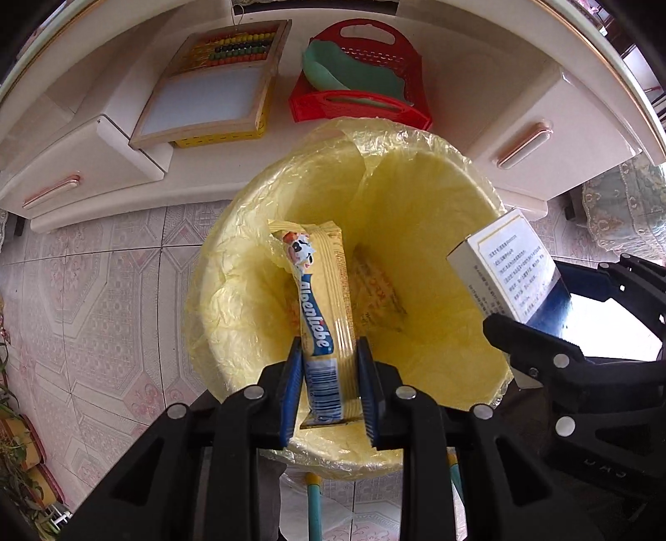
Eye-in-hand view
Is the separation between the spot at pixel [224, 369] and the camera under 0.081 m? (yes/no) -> no
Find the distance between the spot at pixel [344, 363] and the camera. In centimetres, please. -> around 11 cm
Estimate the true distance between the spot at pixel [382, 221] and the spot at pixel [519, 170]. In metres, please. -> around 0.26 m
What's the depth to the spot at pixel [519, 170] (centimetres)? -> around 29 cm
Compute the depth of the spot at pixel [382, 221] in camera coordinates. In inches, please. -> around 12 in
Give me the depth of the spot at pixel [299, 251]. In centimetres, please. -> around 12 cm
